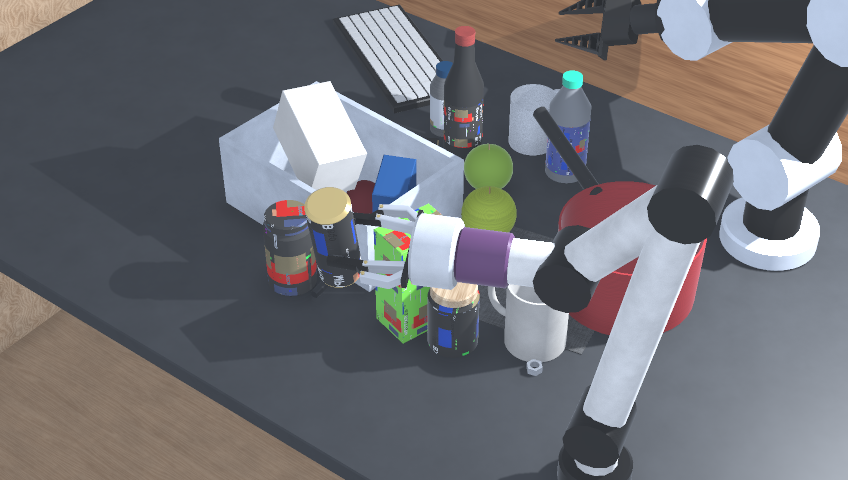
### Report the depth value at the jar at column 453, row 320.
179 cm.

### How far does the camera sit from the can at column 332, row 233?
155 cm.

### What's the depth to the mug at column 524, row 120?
214 cm.

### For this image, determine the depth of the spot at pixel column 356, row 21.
245 cm.

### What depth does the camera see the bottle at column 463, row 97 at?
207 cm.

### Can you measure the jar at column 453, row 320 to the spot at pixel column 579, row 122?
43 cm.

